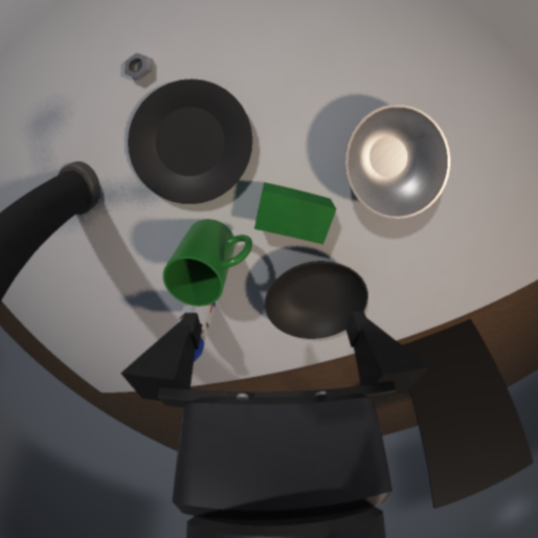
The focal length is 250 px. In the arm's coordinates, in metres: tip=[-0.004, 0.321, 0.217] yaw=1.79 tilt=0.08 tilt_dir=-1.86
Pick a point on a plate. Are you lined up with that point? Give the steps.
Plate: pixel (189, 141)
Where the gripper would land: (277, 205)
Offset right in the picture ~ -0.115 m
Offset up in the picture ~ 0.078 m
Picture right, in the arm's axes = (cos(yaw), sin(yaw)) = (cos(1.79), sin(1.79)) = (-0.217, 0.976)
Picture up, in the arm's axes = (-sin(yaw), cos(yaw)) = (-0.976, -0.217)
Move = offset right * picture right + offset up * picture up = -0.115 * (-0.217, 0.976) + 0.078 * (-0.976, -0.217) = (-0.051, -0.129) m
New position = tip + move = (-0.004, 0.321) + (-0.051, -0.129) = (-0.055, 0.192) m
Distance to move = sqrt((-0.051)**2 + (-0.129)**2) = 0.139 m
Lined up (within 0.02 m)? 0.139 >= 0.02, so no
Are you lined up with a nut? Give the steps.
Nut: pixel (133, 63)
Where the gripper would land: (277, 205)
Offset right in the picture ~ -0.186 m
Offset up in the picture ~ 0.201 m
Picture right, in the arm's axes = (cos(yaw), sin(yaw)) = (cos(1.79), sin(1.79)) = (-0.217, 0.976)
Picture up, in the arm's axes = (-sin(yaw), cos(yaw)) = (-0.976, -0.217)
Move = offset right * picture right + offset up * picture up = -0.186 * (-0.217, 0.976) + 0.201 * (-0.976, -0.217) = (-0.156, -0.225) m
New position = tip + move = (-0.004, 0.321) + (-0.156, -0.225) = (-0.160, 0.096) m
Distance to move = sqrt((-0.156)**2 + (-0.225)**2) = 0.274 m
Lined up (within 0.02 m)? 0.274 >= 0.02, so no
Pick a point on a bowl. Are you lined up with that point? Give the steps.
Bowl: pixel (397, 161)
Where the gripper would land: (277, 205)
Offset right in the picture ~ 0.159 m
Offset up in the picture ~ 0.067 m
Picture right, in the arm's axes = (cos(yaw), sin(yaw)) = (cos(1.79), sin(1.79)) = (-0.217, 0.976)
Picture up, in the arm's axes = (-sin(yaw), cos(yaw)) = (-0.976, -0.217)
Move = offset right * picture right + offset up * picture up = 0.159 * (-0.217, 0.976) + 0.067 * (-0.976, -0.217) = (-0.100, 0.141) m
New position = tip + move = (-0.004, 0.321) + (-0.100, 0.141) = (-0.104, 0.462) m
Distance to move = sqrt((-0.100)**2 + 0.141**2) = 0.173 m
Lined up (within 0.02 m)? 0.173 >= 0.02, so no
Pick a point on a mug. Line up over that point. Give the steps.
Mug: pixel (207, 249)
Where the gripper would land: (277, 205)
Offset right in the picture ~ -0.081 m
Offset up in the picture ~ -0.042 m
Picture right, in the arm's axes = (cos(yaw), sin(yaw)) = (cos(1.79), sin(1.79)) = (-0.217, 0.976)
Picture up, in the arm's axes = (-sin(yaw), cos(yaw)) = (-0.976, -0.217)
Move = offset right * picture right + offset up * picture up = -0.081 * (-0.217, 0.976) + (-0.042) * (-0.976, -0.217) = (0.059, -0.070) m
New position = tip + move = (-0.004, 0.321) + (0.059, -0.070) = (0.055, 0.251) m
Distance to move = sqrt(0.059**2 + (-0.070)**2) = 0.092 m
Lined up before moving (within 0.02 m)? 0.092 >= 0.02, so no
